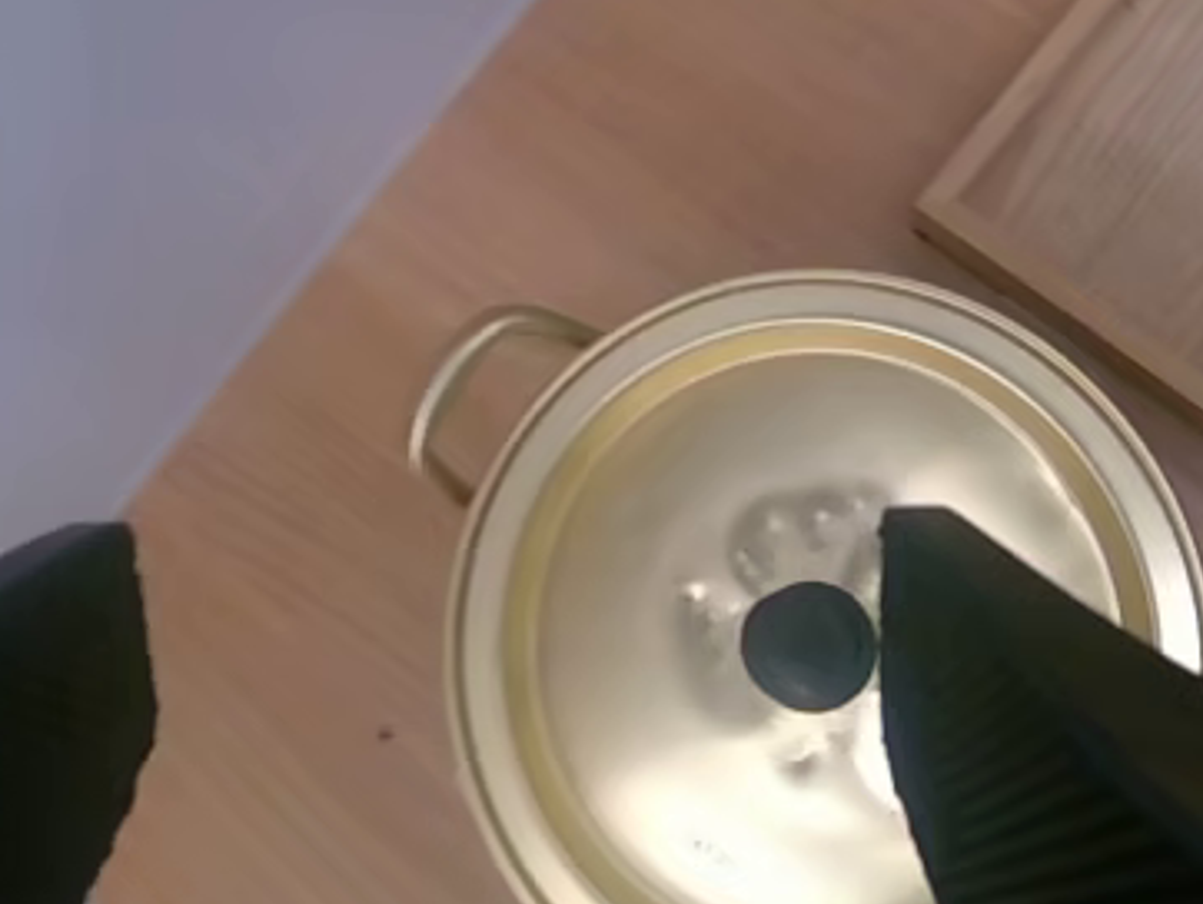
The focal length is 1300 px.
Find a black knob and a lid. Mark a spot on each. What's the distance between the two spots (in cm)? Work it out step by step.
Black knob: pixel (809, 639), depth ≈ 25.8 cm
Lid: pixel (666, 579), depth ≈ 29.6 cm
Gap in the image plane ≈ 2.9 cm
Depth gap = 29.6 - 25.8 = 3.8 cm
Total distance = √(gap in the image plane² + depth gap²) = √(2.9² + 3.8²) = 4.8 cm
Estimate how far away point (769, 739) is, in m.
0.281
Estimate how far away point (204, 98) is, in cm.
32.9
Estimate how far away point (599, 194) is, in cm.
40.2
